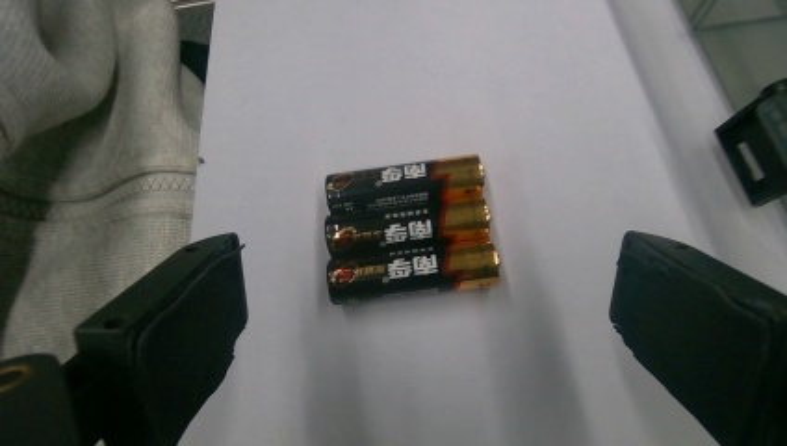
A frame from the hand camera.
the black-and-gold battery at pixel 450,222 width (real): 1 cm
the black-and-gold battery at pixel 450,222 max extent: 5 cm
